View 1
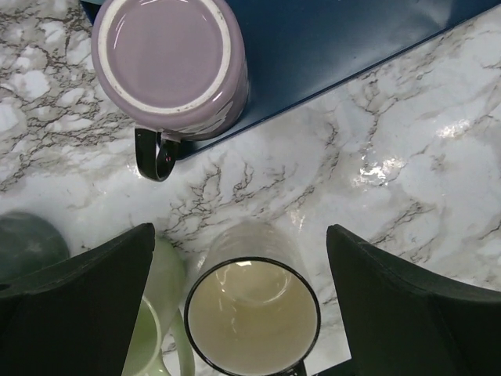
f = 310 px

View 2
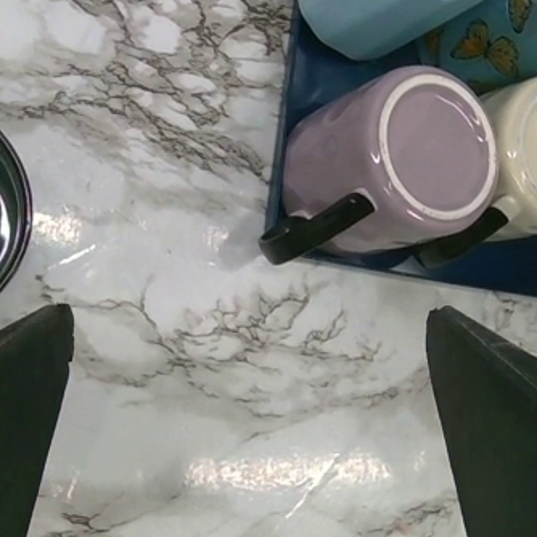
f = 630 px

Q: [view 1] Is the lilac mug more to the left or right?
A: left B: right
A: A: left
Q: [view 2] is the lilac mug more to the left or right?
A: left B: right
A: B: right
